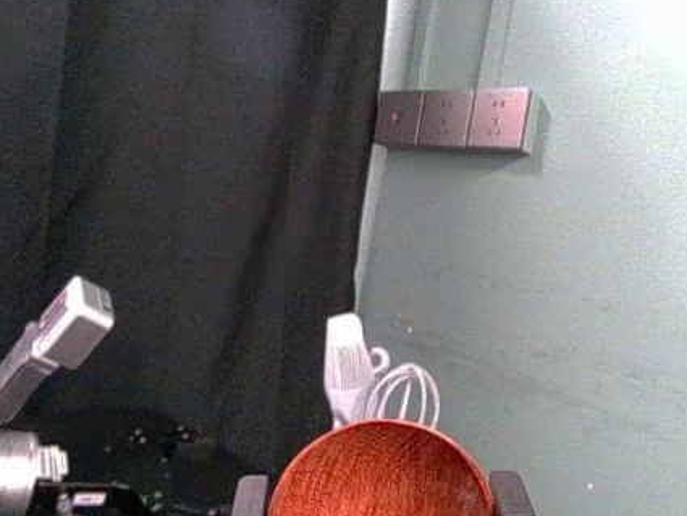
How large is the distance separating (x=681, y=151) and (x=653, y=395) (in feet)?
1.002

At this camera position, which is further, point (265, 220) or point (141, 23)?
point (265, 220)

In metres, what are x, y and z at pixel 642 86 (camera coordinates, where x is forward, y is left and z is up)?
(0.826, -0.387, 0.222)

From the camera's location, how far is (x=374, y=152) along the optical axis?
3.468ft

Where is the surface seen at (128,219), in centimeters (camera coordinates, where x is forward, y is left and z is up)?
(87.9, 29.8, 5.4)

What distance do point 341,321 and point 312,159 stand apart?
1.968ft

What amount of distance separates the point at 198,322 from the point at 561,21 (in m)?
0.684

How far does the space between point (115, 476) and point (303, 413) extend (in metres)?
0.612

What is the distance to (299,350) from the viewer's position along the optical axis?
41.27 inches

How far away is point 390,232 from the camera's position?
1.053 m

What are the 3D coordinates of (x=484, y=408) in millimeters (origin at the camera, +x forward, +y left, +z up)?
(928, -205, -220)

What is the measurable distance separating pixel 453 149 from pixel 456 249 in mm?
153

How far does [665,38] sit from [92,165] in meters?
0.759

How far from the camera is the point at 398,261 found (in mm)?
1040

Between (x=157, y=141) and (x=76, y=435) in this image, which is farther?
(x=157, y=141)

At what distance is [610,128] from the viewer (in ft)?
2.776

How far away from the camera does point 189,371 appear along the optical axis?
966 mm

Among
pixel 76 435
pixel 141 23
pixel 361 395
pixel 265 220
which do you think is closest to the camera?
pixel 361 395

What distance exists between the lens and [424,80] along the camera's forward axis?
1.035m

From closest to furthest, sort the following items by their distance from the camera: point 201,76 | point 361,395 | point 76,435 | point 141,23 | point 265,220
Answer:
1. point 361,395
2. point 76,435
3. point 141,23
4. point 201,76
5. point 265,220

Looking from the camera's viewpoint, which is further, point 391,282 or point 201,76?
point 391,282

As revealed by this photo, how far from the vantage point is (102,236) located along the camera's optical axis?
86.2 cm

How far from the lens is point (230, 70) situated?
0.929 meters
